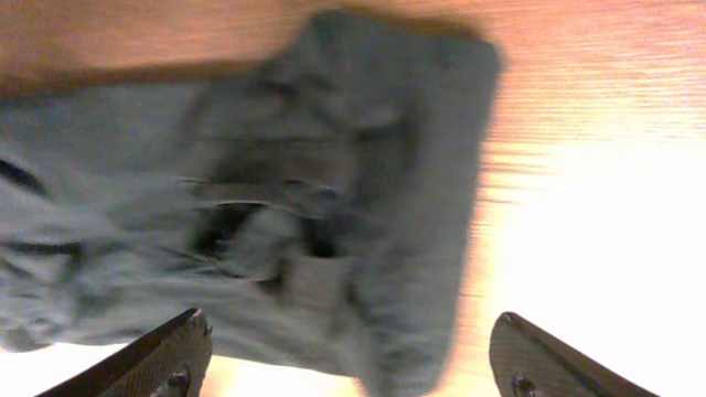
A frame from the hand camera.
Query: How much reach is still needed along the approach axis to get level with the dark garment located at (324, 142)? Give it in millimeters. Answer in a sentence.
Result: For the fingertips to be even with the dark garment located at (324, 142), the arm must advance 151 millimeters.
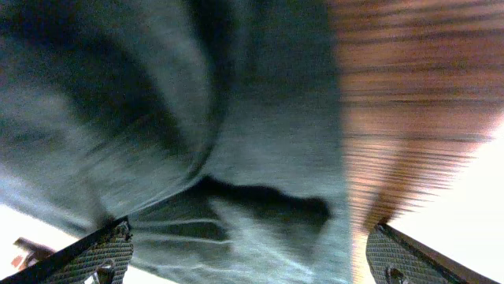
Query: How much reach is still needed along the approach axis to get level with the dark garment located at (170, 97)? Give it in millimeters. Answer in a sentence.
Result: For the fingertips to be even with the dark garment located at (170, 97), the arm must advance 15 millimeters.
